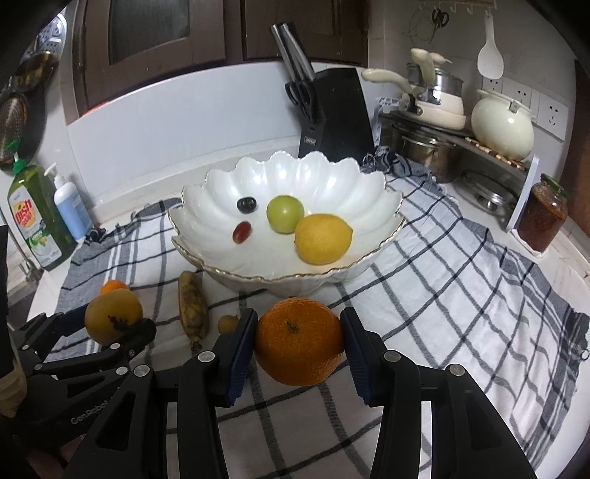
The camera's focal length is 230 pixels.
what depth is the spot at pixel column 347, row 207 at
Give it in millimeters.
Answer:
approximately 332 millimeters
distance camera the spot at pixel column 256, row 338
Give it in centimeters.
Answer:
approximately 10.3 centimeters
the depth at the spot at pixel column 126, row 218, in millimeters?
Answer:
approximately 376 millimeters
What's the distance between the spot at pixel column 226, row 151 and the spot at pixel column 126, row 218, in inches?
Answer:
approximately 10.3 inches
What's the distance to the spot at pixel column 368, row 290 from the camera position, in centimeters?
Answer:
approximately 23.8 centimeters
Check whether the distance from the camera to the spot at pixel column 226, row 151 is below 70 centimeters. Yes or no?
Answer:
yes
